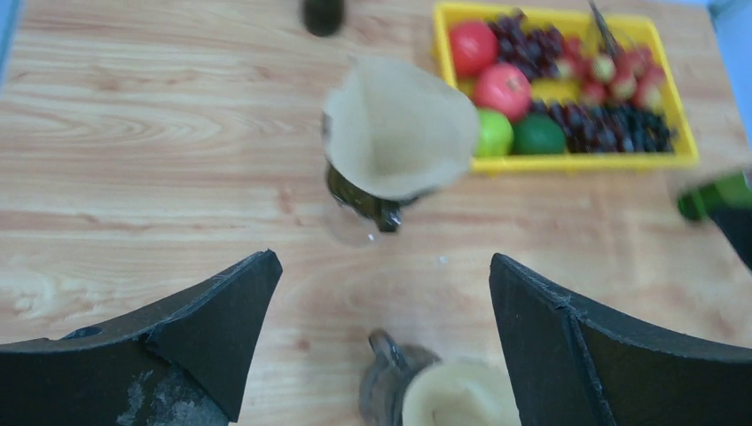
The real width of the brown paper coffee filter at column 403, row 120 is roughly 10.6 cm.
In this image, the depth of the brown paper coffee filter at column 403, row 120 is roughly 28.4 cm.
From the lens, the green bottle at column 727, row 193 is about 52.1 cm away.
